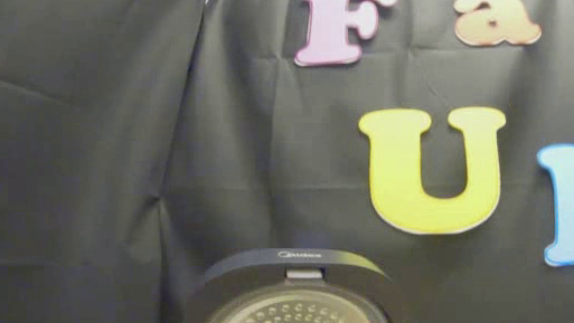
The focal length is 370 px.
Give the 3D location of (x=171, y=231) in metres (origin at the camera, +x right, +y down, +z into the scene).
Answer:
(-0.322, 0.211, 0.930)

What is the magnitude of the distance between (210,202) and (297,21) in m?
0.71

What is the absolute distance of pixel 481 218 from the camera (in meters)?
0.69

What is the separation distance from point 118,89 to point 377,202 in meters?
0.76

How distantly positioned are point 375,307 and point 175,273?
69.2cm

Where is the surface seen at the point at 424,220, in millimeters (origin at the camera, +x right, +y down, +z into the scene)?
(301, 147, 732)

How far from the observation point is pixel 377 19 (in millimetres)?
1001

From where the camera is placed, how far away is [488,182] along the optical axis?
0.70m

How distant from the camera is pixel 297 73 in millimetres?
1022

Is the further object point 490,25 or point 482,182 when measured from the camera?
point 490,25

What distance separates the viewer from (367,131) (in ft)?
2.84

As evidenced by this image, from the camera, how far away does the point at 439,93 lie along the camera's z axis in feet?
2.75

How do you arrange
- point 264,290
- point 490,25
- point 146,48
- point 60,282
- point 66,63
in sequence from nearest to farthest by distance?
point 264,290 → point 60,282 → point 66,63 → point 490,25 → point 146,48

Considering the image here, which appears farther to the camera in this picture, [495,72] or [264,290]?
[495,72]

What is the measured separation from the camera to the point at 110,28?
877mm

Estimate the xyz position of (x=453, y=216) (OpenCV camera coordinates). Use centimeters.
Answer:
(36.3, 13.4, 71.1)

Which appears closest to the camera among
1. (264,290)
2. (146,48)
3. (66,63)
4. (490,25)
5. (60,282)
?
(264,290)

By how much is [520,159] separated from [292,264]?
0.67 metres

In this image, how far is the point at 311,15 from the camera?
1090 millimetres

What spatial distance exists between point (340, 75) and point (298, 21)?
0.31m

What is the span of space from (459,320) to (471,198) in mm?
318

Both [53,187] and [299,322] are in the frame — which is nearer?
[299,322]

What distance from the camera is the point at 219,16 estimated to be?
1.21m
